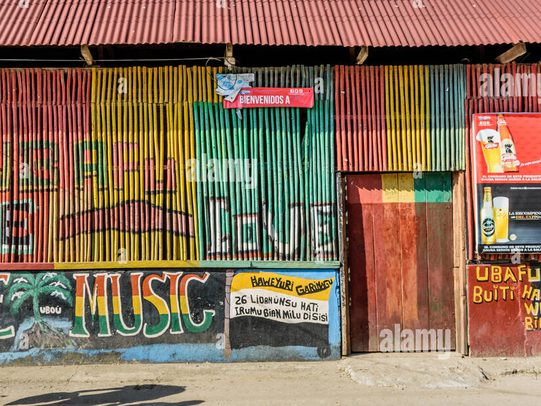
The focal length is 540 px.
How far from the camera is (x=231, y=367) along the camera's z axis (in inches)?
273

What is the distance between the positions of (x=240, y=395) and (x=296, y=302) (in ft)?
5.54

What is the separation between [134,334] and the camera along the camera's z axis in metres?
7.01

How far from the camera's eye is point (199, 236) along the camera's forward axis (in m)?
7.26

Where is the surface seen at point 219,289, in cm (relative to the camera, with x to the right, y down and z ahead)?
(-68, 115, 719)

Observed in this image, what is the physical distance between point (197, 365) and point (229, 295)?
0.98 meters

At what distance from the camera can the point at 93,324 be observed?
22.9 feet

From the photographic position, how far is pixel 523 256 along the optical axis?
770cm

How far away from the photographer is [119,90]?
7.30 m

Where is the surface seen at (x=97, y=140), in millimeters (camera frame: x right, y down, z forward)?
(-2353, -847, 7209)

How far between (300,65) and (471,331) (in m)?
4.25

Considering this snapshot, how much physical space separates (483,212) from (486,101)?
5.01 feet

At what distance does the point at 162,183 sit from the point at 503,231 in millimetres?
4597

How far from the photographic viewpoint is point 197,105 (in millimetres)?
7386

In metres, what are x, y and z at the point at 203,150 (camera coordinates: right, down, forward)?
(-0.92, -0.71, 7.36)

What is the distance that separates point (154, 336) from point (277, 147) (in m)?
3.00

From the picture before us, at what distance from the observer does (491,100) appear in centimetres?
773

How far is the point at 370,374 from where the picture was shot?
6682 millimetres
